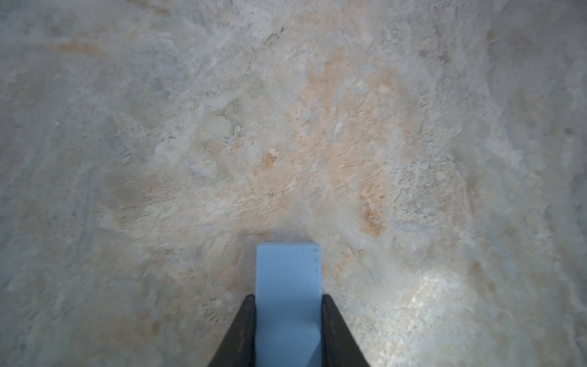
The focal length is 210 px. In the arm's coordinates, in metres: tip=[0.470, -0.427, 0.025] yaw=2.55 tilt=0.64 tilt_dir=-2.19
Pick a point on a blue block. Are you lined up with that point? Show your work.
Blue block: pixel (288, 270)
Spot straight below the gripper: (289, 303)
Error right in the picture ≈ 0.000 m
Error up in the picture ≈ 0.014 m
Picture right, in the arm's axes = (cos(yaw), sin(yaw)) = (cos(2.55), sin(2.55)) = (-0.830, 0.558)
Picture up, in the arm's axes = (-sin(yaw), cos(yaw)) = (-0.558, -0.830)
Move = error right × picture right + error up × picture up = 0.000 × (-0.830, 0.558) + 0.014 × (-0.558, -0.830) = (-0.008, -0.012) m
Target = tip + move = (0.470, -0.427) + (-0.008, -0.012) = (0.462, -0.439) m
Distance to move = √((-0.008)² + (-0.012)²) = 0.014 m
Lined up (within 0.02 m)? 0.014 < 0.02, so yes
